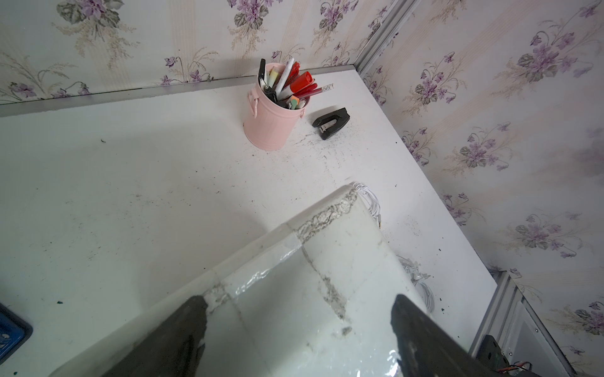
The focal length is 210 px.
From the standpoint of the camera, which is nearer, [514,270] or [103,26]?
[103,26]

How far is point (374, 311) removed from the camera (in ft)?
0.448

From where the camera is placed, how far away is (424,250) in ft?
1.653

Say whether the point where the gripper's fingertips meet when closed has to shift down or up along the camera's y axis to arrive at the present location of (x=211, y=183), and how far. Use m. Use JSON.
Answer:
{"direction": "up", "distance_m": 0.054}

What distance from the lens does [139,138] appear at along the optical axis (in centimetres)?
33.7

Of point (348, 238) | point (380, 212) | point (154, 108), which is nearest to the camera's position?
point (348, 238)

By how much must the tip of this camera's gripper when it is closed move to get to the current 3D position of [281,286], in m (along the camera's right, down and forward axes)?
(-0.009, 0.002, 0.022)

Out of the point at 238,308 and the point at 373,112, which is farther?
the point at 373,112

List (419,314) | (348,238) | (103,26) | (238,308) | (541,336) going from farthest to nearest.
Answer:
(541,336) → (103,26) → (348,238) → (238,308) → (419,314)

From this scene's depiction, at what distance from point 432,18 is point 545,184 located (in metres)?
0.472

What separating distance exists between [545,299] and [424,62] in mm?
684

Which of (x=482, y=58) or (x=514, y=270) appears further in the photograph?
(x=514, y=270)

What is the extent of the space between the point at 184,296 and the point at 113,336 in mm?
27

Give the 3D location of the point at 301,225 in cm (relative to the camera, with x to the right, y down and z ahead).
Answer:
(0.2, 2.4, 13.7)

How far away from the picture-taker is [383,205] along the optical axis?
0.503 metres

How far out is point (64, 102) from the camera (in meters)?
0.325

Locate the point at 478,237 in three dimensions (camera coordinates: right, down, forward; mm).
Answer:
(546, 146, 639)

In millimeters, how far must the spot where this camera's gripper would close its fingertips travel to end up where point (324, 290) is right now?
36

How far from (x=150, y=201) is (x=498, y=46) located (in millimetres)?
766

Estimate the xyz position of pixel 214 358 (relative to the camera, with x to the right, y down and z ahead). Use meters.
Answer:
(-0.038, 0.072, 0.095)

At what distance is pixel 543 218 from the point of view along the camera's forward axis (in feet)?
1.700

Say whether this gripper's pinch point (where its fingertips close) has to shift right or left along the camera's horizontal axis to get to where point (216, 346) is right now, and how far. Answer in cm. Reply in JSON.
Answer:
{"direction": "left", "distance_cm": 3.7}

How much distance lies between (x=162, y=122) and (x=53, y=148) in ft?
0.448

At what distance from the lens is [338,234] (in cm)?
14.4

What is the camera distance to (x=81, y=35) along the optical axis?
287 millimetres

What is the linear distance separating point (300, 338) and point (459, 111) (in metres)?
0.692

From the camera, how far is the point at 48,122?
0.970ft
